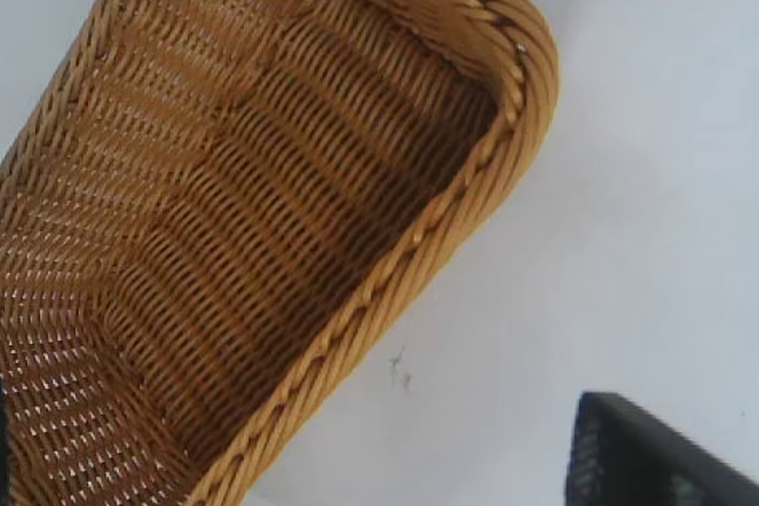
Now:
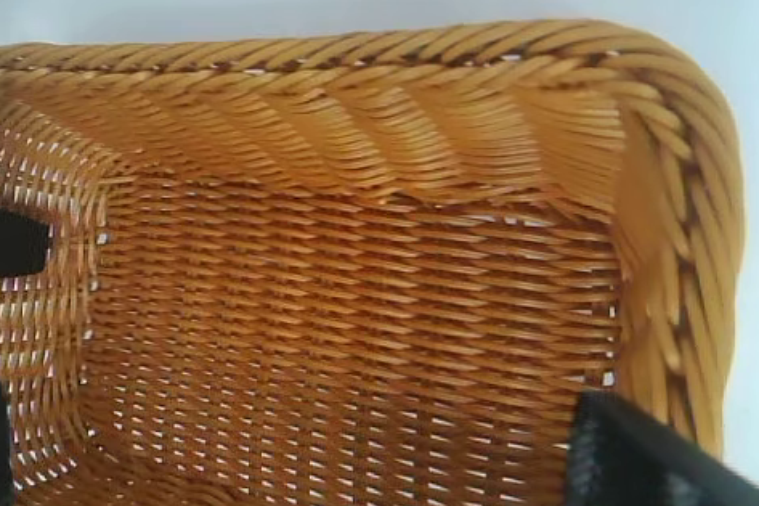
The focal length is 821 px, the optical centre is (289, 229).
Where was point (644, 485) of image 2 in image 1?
on the gripper
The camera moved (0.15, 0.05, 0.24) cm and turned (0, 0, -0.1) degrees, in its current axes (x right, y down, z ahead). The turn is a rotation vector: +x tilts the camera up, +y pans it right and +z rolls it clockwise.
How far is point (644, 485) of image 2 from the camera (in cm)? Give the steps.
Match in image 1: it moves with the camera, so can't triangulate
Depth by eye ≈ 9.9 cm
